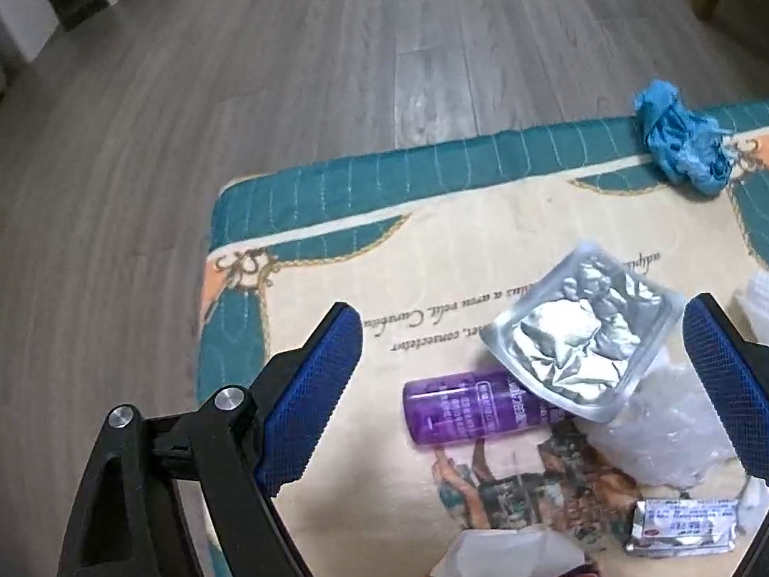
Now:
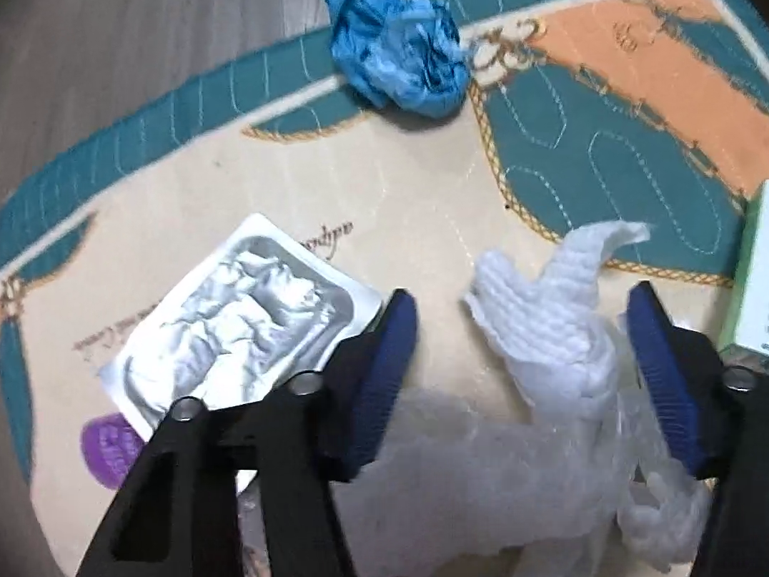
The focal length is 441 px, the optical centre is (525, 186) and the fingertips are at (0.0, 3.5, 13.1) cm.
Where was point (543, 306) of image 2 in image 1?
out of view
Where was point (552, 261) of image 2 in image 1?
out of view
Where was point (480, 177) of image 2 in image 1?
[734, 234]
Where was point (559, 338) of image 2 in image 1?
out of view
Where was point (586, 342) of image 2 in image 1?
out of view
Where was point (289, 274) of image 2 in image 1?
[626, 280]
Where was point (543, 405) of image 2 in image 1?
out of view
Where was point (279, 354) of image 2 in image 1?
[637, 326]
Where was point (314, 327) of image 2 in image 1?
[653, 312]
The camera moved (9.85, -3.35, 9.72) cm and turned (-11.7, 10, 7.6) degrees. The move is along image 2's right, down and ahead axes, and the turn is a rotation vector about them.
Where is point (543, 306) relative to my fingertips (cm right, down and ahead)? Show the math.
Match in image 1: out of view, so can't triangulate
Depth by eye ~ 11.8 cm
Right of the camera = (x - centre x) * depth / focal length = (543 - 525) * 11.8 / 441 = 0.5 cm
Down from the camera = (y - centre y) * depth / focal length = (306 - 186) * 11.8 / 441 = 3.2 cm
Offset = (right, down, depth) - fingertips = (0.5, 3.2, 11.8) - (0.0, 3.5, 13.1) = (0.5, -0.3, -1.3) cm
Between the fingers? yes
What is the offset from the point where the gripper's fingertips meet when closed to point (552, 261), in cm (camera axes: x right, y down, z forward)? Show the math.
Match in image 1: out of view, so can't triangulate
Depth by eye ~ 12.5 cm
Right of the camera = (x - centre x) * depth / focal length = (552 - 525) * 12.5 / 441 = 0.8 cm
Down from the camera = (y - centre y) * depth / focal length = (261 - 186) * 12.5 / 441 = 2.1 cm
Offset = (right, down, depth) - fingertips = (0.8, 2.1, 12.5) - (0.0, 3.5, 13.1) = (0.8, -1.4, -0.6) cm
Between the fingers? maybe
